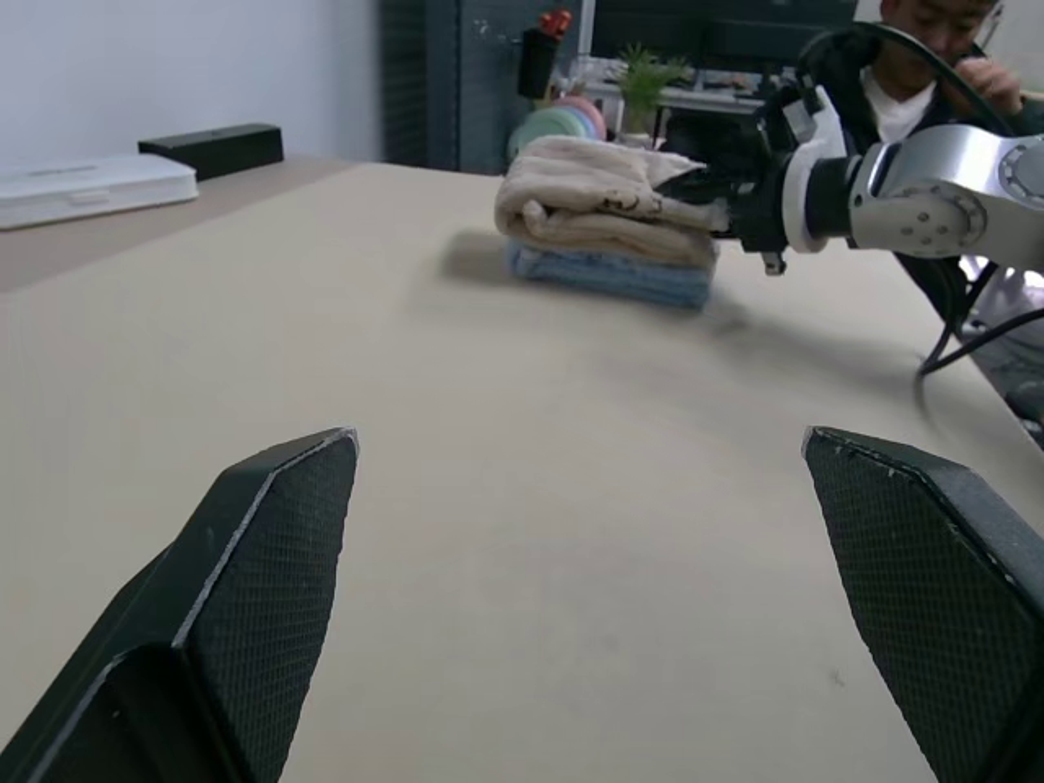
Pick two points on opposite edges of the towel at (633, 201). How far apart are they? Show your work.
Physical size ≈ 15.1 cm
Opposite edges: (501, 186), (726, 213)
Size in pixels = √((726 - 501)² + (213 - 186)²) = 227 px
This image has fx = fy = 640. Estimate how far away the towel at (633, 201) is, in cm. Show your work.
Depth = focal length · physical size / size in pixels = 640 · 15.1 / 227 = 42.6 cm
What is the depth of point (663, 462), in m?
0.267
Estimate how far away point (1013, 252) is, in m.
0.315
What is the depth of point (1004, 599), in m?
0.060
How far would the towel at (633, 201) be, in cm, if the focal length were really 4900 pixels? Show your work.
Depth = focal length · physical size / size in pixels = 4900 · 15.1 / 227 = 325.9 cm
